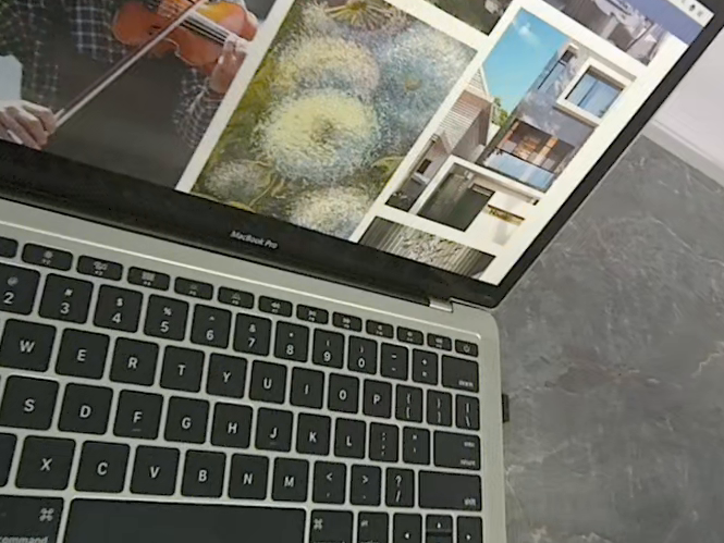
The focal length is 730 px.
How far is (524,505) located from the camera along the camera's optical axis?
40.9cm

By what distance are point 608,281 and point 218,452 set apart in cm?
30.3

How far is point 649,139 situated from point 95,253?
18.01 inches

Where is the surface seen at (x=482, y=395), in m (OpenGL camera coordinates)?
(0.069, -0.063, -0.405)

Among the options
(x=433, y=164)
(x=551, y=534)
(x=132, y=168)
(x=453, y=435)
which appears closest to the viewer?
(x=132, y=168)

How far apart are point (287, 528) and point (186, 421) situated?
2.37 inches

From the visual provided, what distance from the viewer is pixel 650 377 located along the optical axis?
19.75 inches

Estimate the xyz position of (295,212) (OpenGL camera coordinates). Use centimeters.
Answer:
(-2.8, 2.6, -34.1)

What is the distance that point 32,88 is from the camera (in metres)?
0.276

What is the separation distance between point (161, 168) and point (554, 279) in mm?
269

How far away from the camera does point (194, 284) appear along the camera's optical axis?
0.332 meters

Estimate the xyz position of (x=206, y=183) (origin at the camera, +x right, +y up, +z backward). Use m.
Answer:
(-0.064, 0.036, -0.321)

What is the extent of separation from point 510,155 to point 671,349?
0.263 metres

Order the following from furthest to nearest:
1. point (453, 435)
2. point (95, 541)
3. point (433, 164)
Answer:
point (453, 435) → point (433, 164) → point (95, 541)

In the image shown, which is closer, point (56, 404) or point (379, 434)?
point (56, 404)

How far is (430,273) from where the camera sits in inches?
15.28

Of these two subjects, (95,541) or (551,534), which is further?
(551,534)

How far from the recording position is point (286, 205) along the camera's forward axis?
0.337 meters

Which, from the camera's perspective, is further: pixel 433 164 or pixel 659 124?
pixel 659 124

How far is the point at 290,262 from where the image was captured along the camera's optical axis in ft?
1.188

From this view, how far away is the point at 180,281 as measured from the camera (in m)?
0.329

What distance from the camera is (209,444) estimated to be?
31.7 cm

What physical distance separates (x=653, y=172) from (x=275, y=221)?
374 millimetres
